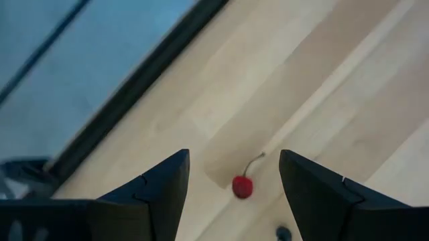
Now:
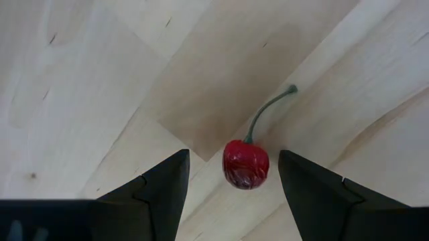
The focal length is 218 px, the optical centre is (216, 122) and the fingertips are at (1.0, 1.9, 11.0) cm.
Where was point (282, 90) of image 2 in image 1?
[259, 154]
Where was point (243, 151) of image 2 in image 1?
[243, 180]
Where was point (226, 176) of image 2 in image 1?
[233, 193]
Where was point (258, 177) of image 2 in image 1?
[249, 192]
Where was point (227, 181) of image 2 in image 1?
[234, 195]
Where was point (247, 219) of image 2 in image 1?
[246, 219]
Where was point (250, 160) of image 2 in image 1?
[245, 184]
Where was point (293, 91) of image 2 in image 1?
[263, 154]
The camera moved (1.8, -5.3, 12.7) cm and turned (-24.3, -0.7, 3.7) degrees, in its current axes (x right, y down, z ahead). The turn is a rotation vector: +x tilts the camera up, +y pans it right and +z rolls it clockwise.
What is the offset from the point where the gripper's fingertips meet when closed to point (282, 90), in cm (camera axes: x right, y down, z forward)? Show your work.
Match in image 1: (259, 154)
Lens distortion: small
Without the rotation = (259, 154) rotated by (24.3, 0.7, -3.7) degrees = (262, 57)
Disparity in y = 57 - 90 = -33 px
Pixels from centre = 57 - 122 = -65 px
Depth = (focal length × move down - pixels from centre × move ahead) / disparity = (218 × (-5.3) - (-65) × 12.7) / (-33) = (-1155.4 - (-825.5)) / (-33) = -329.9 / (-33) = 10.0 cm
Right of the camera = (x - centre x) × depth / focal length = (282 - 216) × 10.0 / 218 = 3.0 cm
Down from the camera = (y - centre y) × depth / focal length = (90 - 122) × 10.0 / 218 = -1.5 cm
From the fingertips = (right, down, depth) - fingertips = (3.0, -1.5, 10.0) - (1.0, 1.9, 11.0) = (2.0, -3.4, -1.0) cm
Between the fingers? no
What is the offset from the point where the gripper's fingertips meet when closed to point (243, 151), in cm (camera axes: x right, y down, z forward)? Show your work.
Match in image 1: (243, 180)
Lens distortion: small
Without the rotation = (243, 180) rotated by (24.3, 0.7, -3.7) degrees = (246, 84)
Disparity in y = 84 - 151 = -67 px
Pixels from centre = 84 - 122 = -38 px
Depth = (focal length × move down - pixels from centre × move ahead) / disparity = (218 × (-5.3) - (-38) × 12.7) / (-67) = (-1155.4 - (-482.6)) / (-67) = -672.8 / (-67) = 10.0 cm
Right of the camera = (x - centre x) × depth / focal length = (243 - 216) × 10.0 / 218 = 1.2 cm
Down from the camera = (y - centre y) × depth / focal length = (151 - 122) × 10.0 / 218 = 1.3 cm
From the fingertips = (right, down, depth) - fingertips = (1.2, 1.3, 10.0) - (1.0, 1.9, 11.0) = (0.2, -0.6, -1.0) cm
Between the fingers? yes
